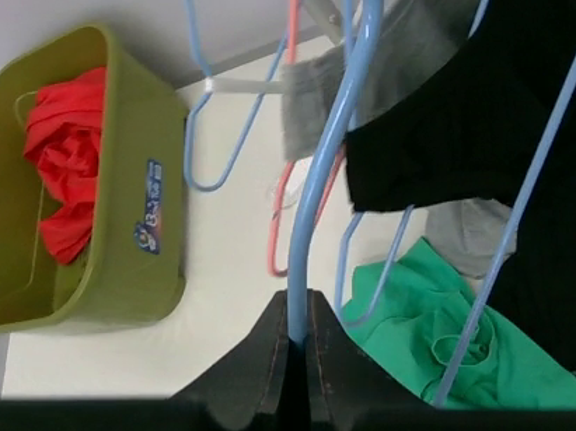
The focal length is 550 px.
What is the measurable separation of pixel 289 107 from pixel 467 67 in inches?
3.65

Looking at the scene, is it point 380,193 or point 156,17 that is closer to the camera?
point 380,193

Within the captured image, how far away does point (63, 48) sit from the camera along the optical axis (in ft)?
2.45

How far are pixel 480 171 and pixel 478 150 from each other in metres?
0.02

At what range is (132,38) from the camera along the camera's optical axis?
773mm

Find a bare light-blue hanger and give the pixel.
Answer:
(335,107)

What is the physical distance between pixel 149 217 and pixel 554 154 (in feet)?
1.46

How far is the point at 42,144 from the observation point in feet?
2.54

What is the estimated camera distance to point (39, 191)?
83.1cm

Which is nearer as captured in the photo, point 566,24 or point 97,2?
point 566,24

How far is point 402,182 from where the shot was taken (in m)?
0.26

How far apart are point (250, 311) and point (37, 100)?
448mm

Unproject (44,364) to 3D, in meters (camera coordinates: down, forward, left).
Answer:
(0.224, 0.817, 0.366)

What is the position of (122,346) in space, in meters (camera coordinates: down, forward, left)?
(0.179, 0.742, 0.225)

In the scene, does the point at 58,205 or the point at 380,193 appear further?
the point at 58,205

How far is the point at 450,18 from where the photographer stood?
1.138 feet

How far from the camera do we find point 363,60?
4.15 inches

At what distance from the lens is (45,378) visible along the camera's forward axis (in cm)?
80.6
